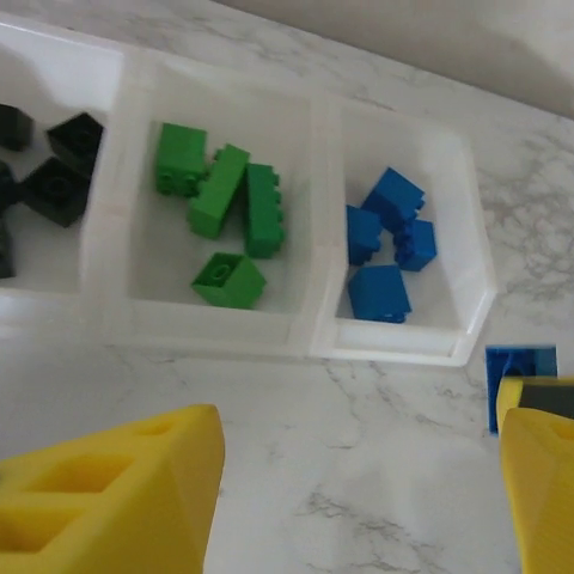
Measured against the claw, the green cube at 231,281 lies left.
To be level with the blue lego at 377,287, the gripper must still advance 226 mm.
I need to move sideways to line up with the blue lego at 377,287, and the move is 9 mm right.
